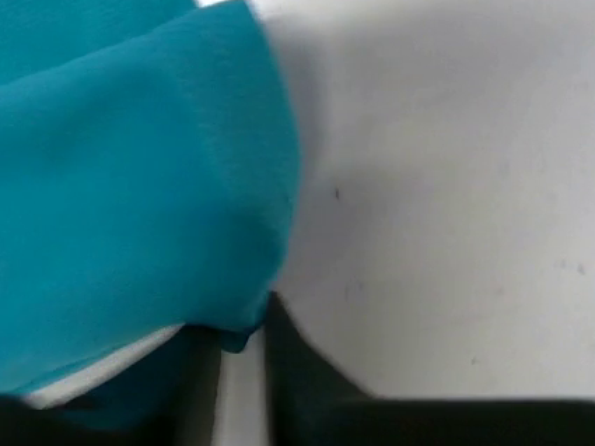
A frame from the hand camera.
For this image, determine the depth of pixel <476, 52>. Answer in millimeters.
128
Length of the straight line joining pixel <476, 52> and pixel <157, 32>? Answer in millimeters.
72
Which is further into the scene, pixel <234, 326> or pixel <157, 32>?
pixel <234, 326>
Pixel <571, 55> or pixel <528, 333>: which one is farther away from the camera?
pixel <528, 333>
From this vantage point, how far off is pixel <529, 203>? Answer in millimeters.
141
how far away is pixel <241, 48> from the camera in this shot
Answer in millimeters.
123
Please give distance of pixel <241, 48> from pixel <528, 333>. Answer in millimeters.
109
